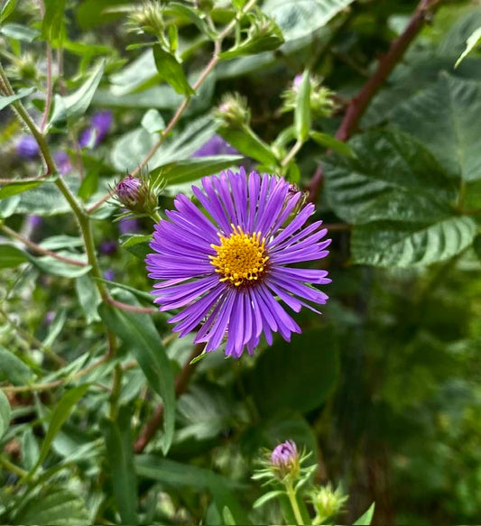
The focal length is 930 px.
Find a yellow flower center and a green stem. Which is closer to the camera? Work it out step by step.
Yellow flower center: pixel (240, 257), depth ≈ 19.0 cm
Green stem: pixel (115, 392), depth ≈ 23.5 cm
Comparison: 19.0 < 23.5
Closer: yellow flower center
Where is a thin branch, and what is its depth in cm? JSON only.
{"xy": [159, 409], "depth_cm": 25.4}
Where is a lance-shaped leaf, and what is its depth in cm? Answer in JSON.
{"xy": [171, 70], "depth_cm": 21.5}
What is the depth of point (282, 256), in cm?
18.8
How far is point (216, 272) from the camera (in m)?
0.193
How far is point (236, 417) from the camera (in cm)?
28.7
